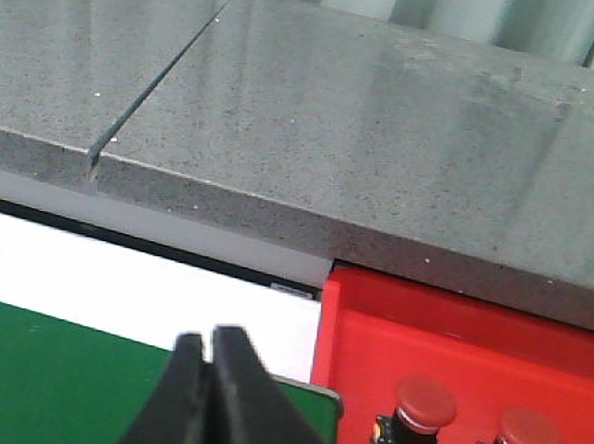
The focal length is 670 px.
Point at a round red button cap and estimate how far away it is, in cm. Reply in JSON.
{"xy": [427, 404], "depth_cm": 41.7}
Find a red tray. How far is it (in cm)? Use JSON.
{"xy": [388, 329], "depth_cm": 58.5}
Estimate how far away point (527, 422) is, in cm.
41.8
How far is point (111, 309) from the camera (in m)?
0.555
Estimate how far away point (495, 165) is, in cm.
68.9
